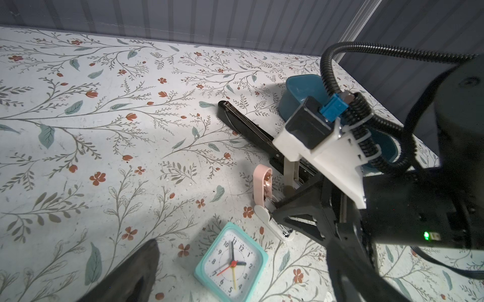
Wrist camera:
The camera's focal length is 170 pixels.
Gripper pointing at the teal clock located at (229, 268) with under 2 inches of offset from its axis? (yes/no)
=> no
gripper has to go left to reach the pink stapler located at (264, 199)? (yes/no)
=> no
Is the teal clock located at (229, 268) beyond where the jaws end up after a 0.93 inches advance along their pointing direction? (yes/no)
=> yes
Along the approach direction, how far must the gripper still advance to reach the pink stapler located at (264, 199) in inches? Just the number.
=> 4.8
